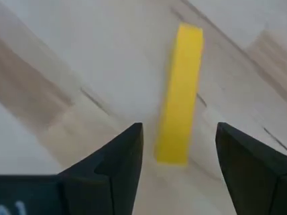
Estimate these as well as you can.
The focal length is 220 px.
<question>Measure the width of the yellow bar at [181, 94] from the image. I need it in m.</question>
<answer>0.015 m.</answer>
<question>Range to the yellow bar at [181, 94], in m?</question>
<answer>0.110 m.</answer>
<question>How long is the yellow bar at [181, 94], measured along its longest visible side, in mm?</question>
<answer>74 mm.</answer>
